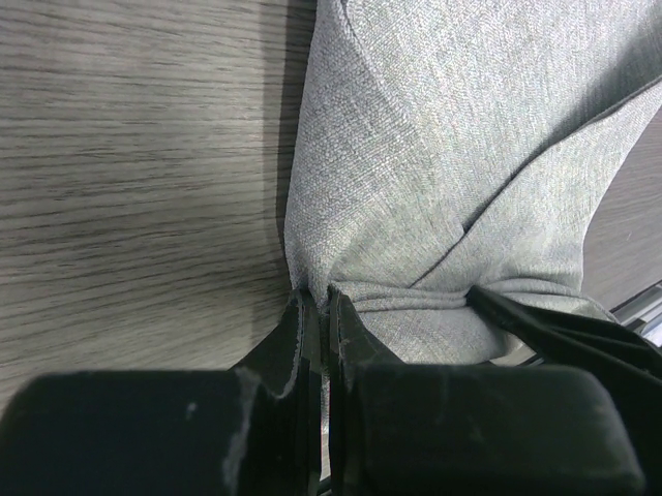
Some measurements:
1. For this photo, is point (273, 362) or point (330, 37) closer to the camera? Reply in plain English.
Point (273, 362) is nearer the lens.
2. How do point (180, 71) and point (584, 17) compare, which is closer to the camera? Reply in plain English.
It looks like point (180, 71) is nearer.
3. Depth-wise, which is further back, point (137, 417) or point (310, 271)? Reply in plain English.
I think point (310, 271).
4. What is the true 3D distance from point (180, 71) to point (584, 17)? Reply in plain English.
Just about 18.6 centimetres.
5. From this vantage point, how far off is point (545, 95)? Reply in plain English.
About 19.1 centimetres.
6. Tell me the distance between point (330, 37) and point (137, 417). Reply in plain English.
Looks like 11.4 centimetres.
